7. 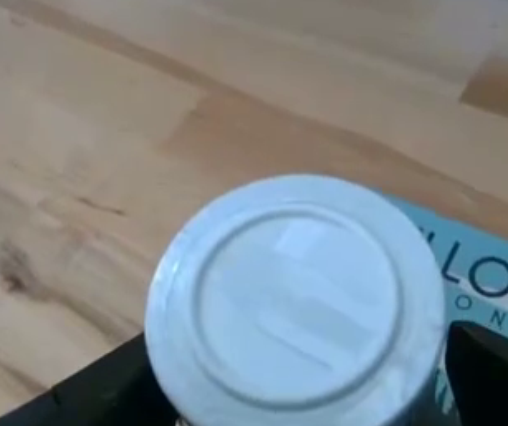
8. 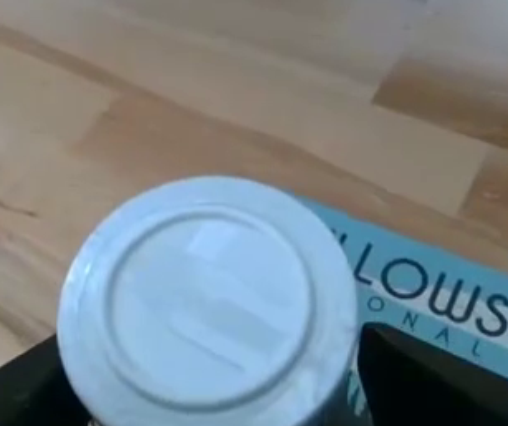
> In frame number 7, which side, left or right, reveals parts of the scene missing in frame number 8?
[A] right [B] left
[B] left
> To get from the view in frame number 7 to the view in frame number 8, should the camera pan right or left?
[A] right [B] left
[A] right
